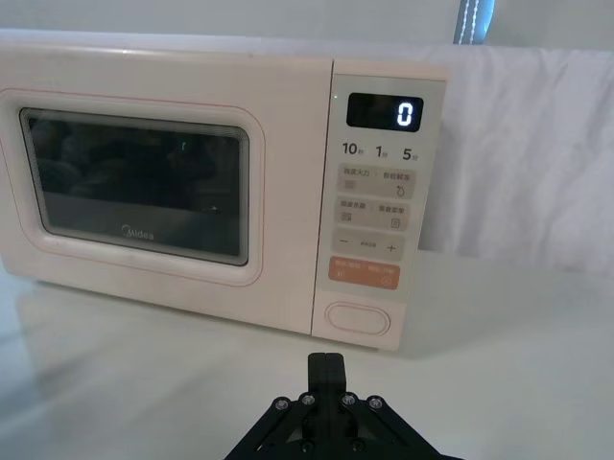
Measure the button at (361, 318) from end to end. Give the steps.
True size ≈ 5.7 cm
Endpoints: (325, 313), (389, 323)
Size in pixels = √((389 − 325)² + (323 − 313)²) = 65 px
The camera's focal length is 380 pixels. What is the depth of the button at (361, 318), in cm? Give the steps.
Depth = focal length × true size ÷ size in pixels = 380 × 5.7 ÷ 65 = 33.3 cm
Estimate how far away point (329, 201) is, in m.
0.303
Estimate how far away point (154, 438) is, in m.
0.260
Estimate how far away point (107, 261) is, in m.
0.378
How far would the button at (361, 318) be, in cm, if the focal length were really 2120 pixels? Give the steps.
Depth = focal length × true size ÷ size in pixels = 2120 × 5.7 ÷ 65 = 185.9 cm
